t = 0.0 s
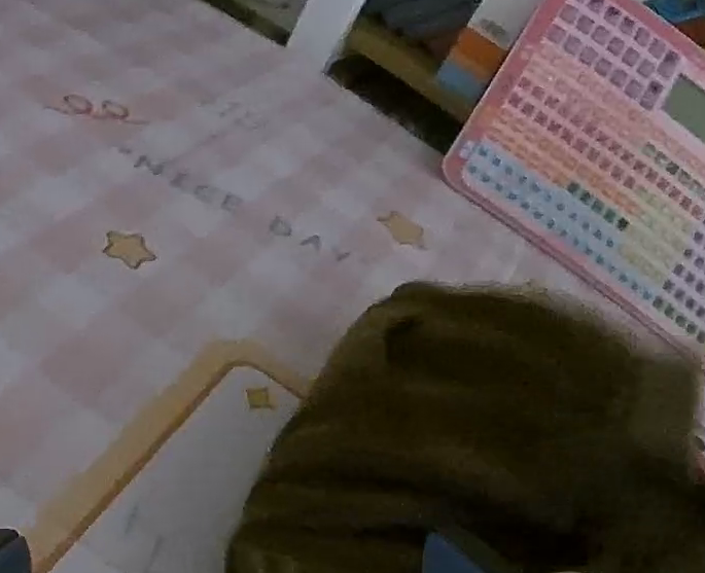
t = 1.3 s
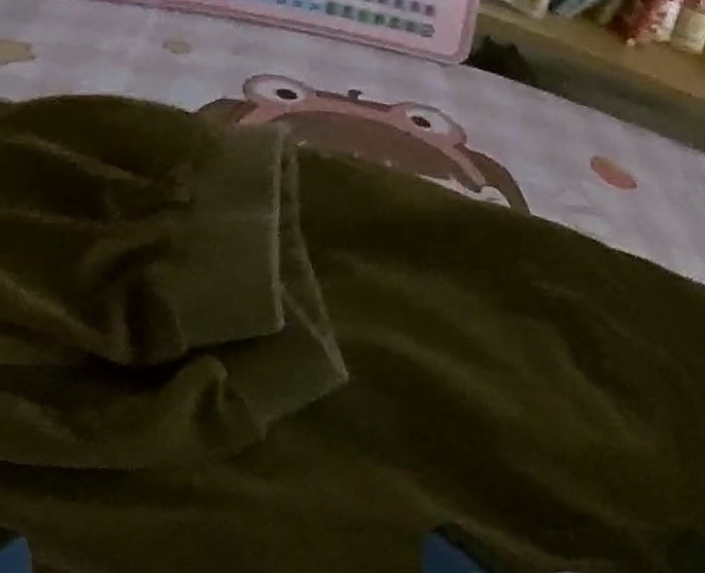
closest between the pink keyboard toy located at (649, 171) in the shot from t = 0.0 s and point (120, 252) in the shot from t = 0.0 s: Point (120, 252) in the shot from t = 0.0 s.
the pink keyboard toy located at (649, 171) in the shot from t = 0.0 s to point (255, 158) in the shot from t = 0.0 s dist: 32 centimetres.
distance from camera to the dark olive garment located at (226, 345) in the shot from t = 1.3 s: 23 centimetres.
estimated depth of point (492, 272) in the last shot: 34 centimetres.
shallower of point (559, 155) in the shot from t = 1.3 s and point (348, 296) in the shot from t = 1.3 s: Point (348, 296) in the shot from t = 1.3 s.
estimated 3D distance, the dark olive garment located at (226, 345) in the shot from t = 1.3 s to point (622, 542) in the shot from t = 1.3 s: 16 centimetres.
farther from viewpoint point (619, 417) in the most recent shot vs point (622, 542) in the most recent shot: Point (619, 417) in the most recent shot.
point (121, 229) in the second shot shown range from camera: 24 centimetres.
